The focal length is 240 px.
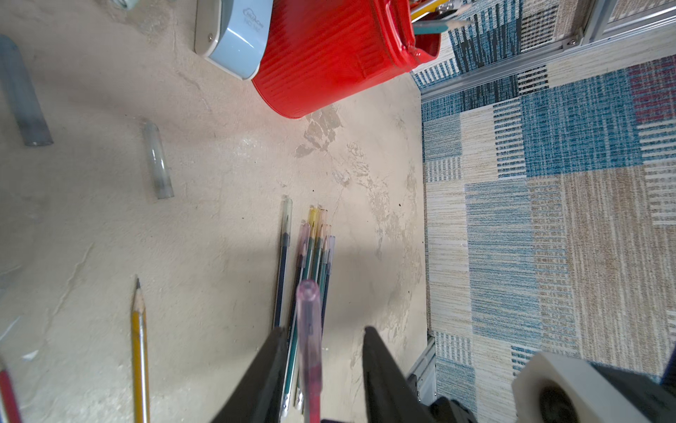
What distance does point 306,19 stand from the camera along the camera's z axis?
0.590ft

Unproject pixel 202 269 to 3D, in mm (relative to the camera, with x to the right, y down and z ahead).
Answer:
(-94, 46, 179)

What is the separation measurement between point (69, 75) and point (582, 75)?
2.951 feet

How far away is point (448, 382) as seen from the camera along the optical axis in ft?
2.175

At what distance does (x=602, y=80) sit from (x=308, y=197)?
755mm

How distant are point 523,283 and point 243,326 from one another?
68.7cm

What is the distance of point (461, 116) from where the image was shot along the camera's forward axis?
0.714 metres

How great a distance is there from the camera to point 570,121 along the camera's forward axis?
568 millimetres

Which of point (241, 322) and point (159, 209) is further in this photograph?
point (241, 322)

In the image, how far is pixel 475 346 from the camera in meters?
0.635

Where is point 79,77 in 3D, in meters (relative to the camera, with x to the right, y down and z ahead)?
(-0.138, -0.067, 0.131)

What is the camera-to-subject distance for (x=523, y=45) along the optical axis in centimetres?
60.7

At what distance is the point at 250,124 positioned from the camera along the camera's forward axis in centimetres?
22.0

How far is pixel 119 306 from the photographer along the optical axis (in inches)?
5.48

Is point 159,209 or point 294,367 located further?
point 159,209

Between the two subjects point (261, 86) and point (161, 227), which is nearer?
point (161, 227)

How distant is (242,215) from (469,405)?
31.19 inches
